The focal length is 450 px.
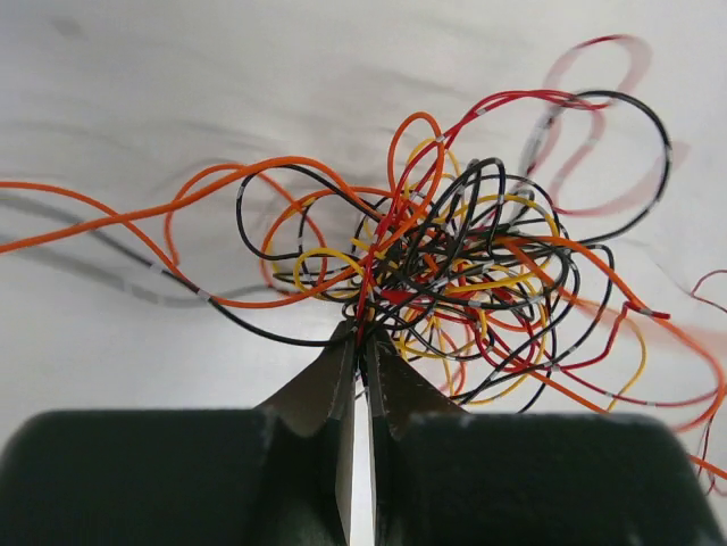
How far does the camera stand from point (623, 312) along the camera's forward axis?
247mm

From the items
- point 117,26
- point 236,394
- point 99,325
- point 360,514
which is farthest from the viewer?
point 360,514

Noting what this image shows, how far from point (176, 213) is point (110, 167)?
0.025 m

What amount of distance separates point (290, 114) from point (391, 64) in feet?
0.145

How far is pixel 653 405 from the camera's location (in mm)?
286

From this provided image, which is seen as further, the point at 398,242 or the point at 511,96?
the point at 511,96

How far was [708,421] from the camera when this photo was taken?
312 millimetres

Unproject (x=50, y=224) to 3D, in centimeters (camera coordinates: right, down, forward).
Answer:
(-10.6, -1.9, 14.8)

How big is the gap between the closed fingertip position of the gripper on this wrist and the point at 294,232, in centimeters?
5.2

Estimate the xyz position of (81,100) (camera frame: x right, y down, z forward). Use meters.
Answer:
(-0.091, -0.057, 0.141)

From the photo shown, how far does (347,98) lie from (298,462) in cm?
15.1

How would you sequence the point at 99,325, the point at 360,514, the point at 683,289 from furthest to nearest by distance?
the point at 683,289, the point at 360,514, the point at 99,325

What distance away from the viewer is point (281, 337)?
0.181 m

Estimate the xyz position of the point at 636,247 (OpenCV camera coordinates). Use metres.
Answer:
(0.148, -0.018, 0.241)

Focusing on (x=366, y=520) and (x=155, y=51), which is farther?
(x=366, y=520)

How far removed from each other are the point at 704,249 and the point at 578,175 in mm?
112

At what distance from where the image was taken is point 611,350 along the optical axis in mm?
258

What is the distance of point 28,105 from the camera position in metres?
0.137

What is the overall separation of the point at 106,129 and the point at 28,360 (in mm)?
86

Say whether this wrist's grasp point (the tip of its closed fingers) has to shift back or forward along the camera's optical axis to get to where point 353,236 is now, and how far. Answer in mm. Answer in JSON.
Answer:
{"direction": "forward", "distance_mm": 36}

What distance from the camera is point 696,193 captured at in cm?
24.5

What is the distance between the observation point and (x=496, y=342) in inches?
8.84

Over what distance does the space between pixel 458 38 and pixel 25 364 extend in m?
0.203

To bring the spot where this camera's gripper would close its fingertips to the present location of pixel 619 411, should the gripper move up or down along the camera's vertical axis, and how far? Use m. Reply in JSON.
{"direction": "down", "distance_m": 0.064}

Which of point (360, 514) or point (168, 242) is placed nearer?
point (168, 242)

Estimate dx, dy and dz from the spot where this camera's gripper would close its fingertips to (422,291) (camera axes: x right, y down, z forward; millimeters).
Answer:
(21, -13, 3)

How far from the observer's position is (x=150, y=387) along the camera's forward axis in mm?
174
